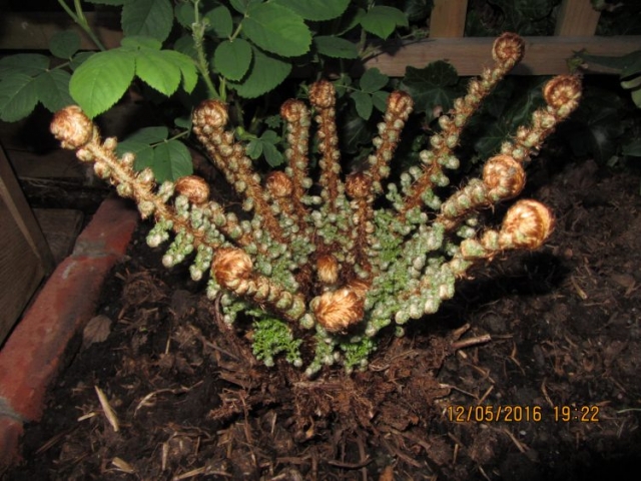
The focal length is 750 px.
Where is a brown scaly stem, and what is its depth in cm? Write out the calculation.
Location: (157, 206)
Edge pixels: (57, 114), (299, 317)
Size in the image = √((299 − 57)² + (317 − 114)²) = 316 px
Real size ≈ 23.4 cm
Distance = focal length × real size ÷ size in the image = 750 × 23.4 ÷ 316 = 55.5 cm
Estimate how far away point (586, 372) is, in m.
0.817
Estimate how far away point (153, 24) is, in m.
0.724
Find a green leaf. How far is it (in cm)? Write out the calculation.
Location: (102, 82)
Edge pixels: (78, 104), (130, 51)
Size in the image = √((130 − 78)² + (104 − 51)²) = 74 px
Real size ≈ 5.9 cm
Distance = focal length × real size ÷ size in the image = 750 × 5.9 ÷ 74 = 59.8 cm
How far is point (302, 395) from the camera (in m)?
0.735
